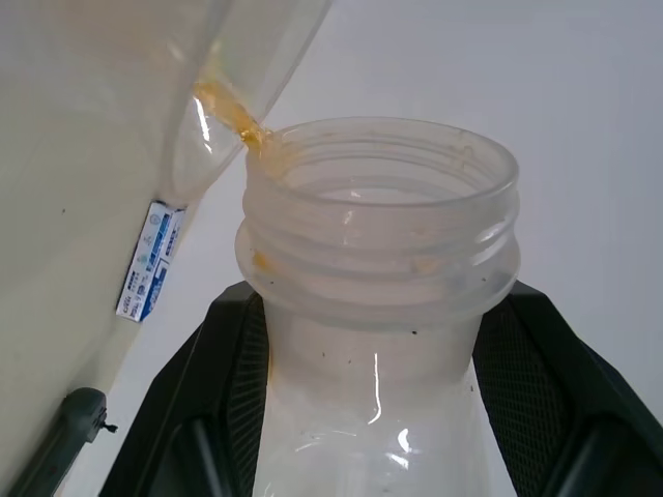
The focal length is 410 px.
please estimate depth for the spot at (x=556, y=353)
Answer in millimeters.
~65mm.

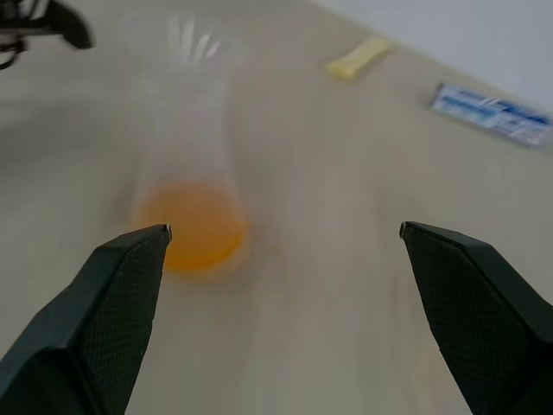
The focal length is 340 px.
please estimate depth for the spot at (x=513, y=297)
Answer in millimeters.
~61mm.

